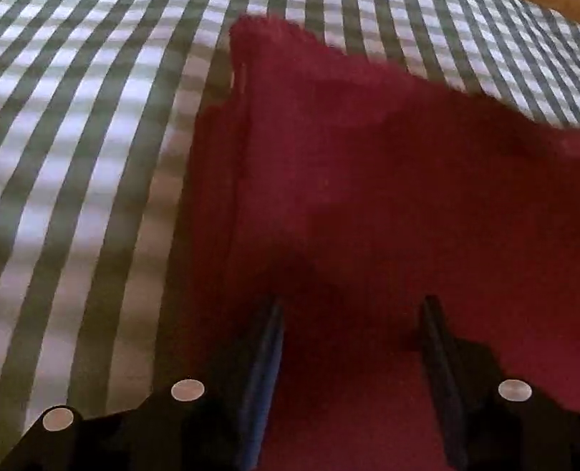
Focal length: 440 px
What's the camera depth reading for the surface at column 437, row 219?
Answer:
approximately 18.7 cm
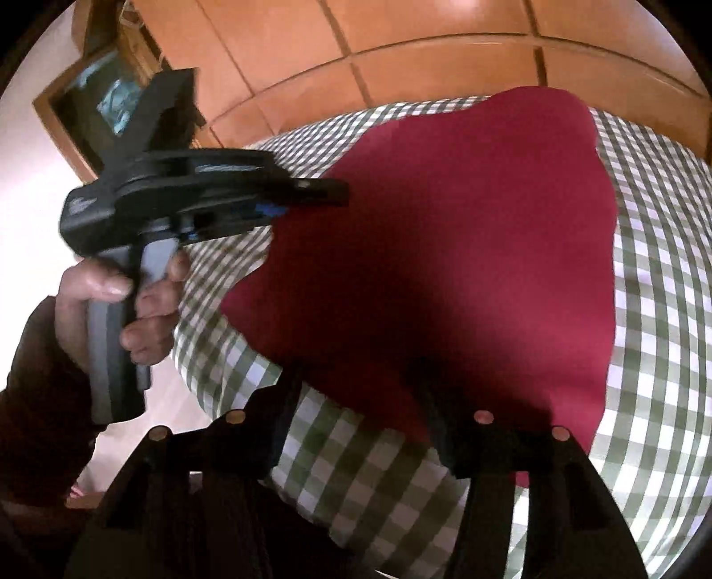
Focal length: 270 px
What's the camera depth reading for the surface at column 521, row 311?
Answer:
approximately 10.7 cm
